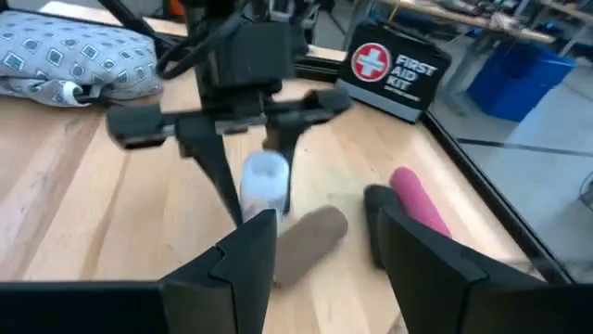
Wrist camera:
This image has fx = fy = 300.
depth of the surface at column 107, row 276 24.9cm.
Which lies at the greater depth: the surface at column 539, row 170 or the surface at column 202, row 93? The surface at column 539, row 170.
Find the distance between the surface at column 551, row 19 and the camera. 384.9cm.
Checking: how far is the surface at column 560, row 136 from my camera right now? 292.7cm.
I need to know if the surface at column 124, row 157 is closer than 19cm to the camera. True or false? False.
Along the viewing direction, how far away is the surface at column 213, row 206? 32.7cm.
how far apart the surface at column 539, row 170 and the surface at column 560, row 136 95.9cm.
